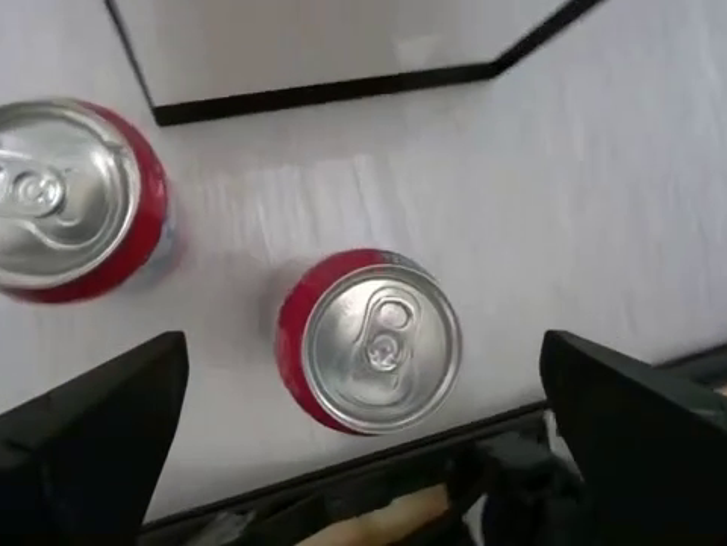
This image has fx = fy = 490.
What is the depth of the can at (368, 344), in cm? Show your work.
True size ≈ 5.9 cm
Edges: (368, 249), (368, 434)
Size in pixels = 434 - 249 = 185 px
Depth = focal length × true size / size in pixels = 490 × 5.9 / 185 = 15.6 cm
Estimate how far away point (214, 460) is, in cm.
25.7
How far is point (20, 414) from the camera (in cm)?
6.7
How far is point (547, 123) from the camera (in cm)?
30.0
